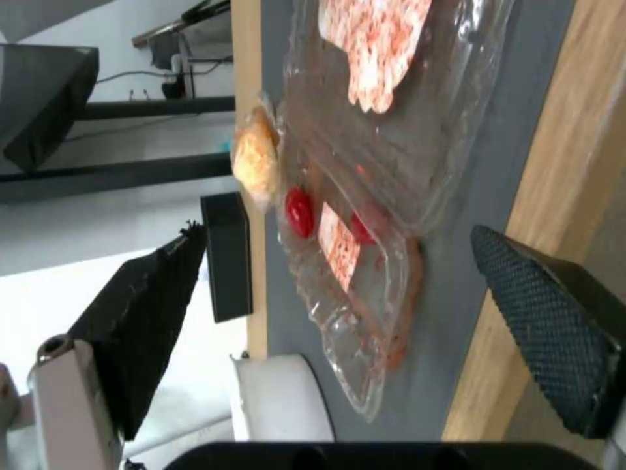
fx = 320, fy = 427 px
Q1. Let me know the depth of the spot at (201, 87). (Unit: millimetres)
A1. 1617

Q2. Estimate the distance from the camera to the spot at (313, 232). (Unit: millimetres)
A2. 297

Q3. For this image, is the spot at (338, 307) less than 100 mm away from the camera? Return a boolean.
A3. false

Q4. Compute the depth of the spot at (594, 297) in camera coordinates. (Unit: millimetres)
A4. 77

Q5. Could you estimate how far the spot at (349, 288) is from the camera? (Unit: millimetres)
A5. 239

Q6. Would you say the spot at (383, 421) or the spot at (27, 184) is farther from the camera?
A6. spot at (27, 184)

Q7. Compute the norm of the vector from the spot at (27, 184) to the spot at (338, 307). (Unit: millimetres)
A7. 837

